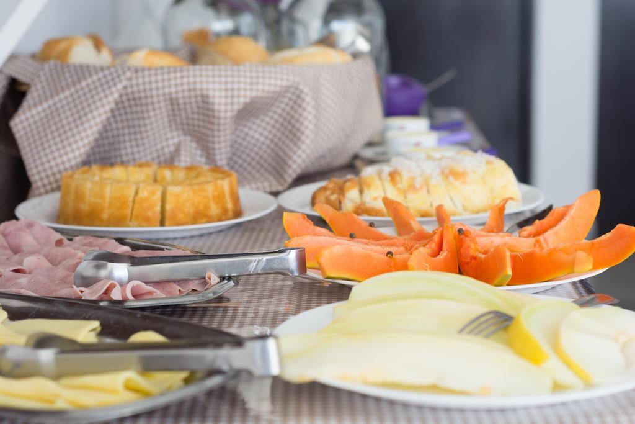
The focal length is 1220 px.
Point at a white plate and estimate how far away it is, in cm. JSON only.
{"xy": [515, 288], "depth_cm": 102.2}
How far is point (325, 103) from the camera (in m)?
1.732
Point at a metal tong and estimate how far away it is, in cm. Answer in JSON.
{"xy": [186, 267], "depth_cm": 101.9}
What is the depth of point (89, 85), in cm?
155.3
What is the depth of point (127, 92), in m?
1.562
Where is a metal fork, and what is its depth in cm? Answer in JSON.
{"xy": [505, 320], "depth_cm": 86.7}
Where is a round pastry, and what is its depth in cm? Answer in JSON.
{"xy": [426, 186], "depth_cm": 140.7}
